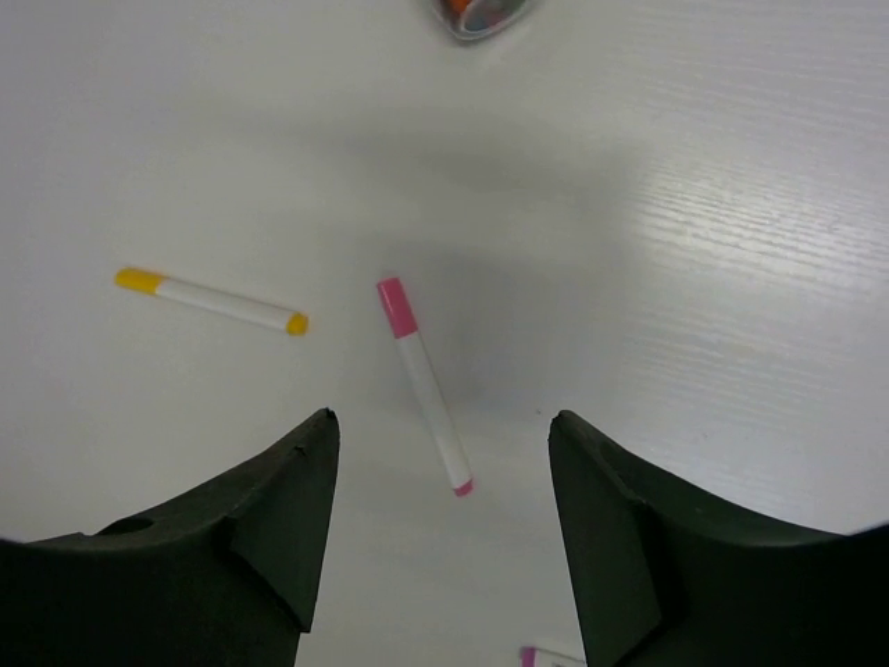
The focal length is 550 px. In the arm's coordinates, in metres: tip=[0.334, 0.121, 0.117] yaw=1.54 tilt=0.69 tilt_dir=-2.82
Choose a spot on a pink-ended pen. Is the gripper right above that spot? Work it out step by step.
Pink-ended pen: at (424, 382)
Spot straight below the gripper: (519, 328)
Error right in the image ≈ -0.049 m
Error up in the image ≈ -0.031 m
Image right, in the arm's axes = (cos(yaw), sin(yaw)) = (cos(1.54), sin(1.54)) = (0.031, 1.000)
Image up, in the arm's axes = (-sin(yaw), cos(yaw)) = (-1.000, 0.031)
Move = error right × image right + error up × image up = -0.049 × (0.031, 1.000) + (-0.031) × (-1.000, 0.031) = (0.029, -0.050) m
Goal = tip + move = (0.334, 0.121) + (0.029, -0.050) = (0.363, 0.071) m
Distance to move = √(0.029² + (-0.050)²) = 0.058 m
Lined up (within 0.02 m)? 0.058 ≥ 0.02, so no
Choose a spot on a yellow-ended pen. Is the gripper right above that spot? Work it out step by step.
Yellow-ended pen: at (209, 300)
Spot straight below the gripper: (519, 328)
Error right in the image ≈ -0.177 m
Error up in the image ≈ 0.009 m
Image right, in the arm's axes = (cos(yaw), sin(yaw)) = (cos(1.54), sin(1.54)) = (0.031, 1.000)
Image up, in the arm's axes = (-sin(yaw), cos(yaw)) = (-1.000, 0.031)
Move = error right × image right + error up × image up = -0.177 × (0.031, 1.000) + 0.009 × (-1.000, 0.031) = (-0.014, -0.177) m
Goal = tip + move = (0.334, 0.121) + (-0.014, -0.177) = (0.320, -0.056) m
Distance to move = √((-0.014)² + (-0.177)²) = 0.178 m
Lined up (within 0.02 m)? 0.178 ≥ 0.02, so no
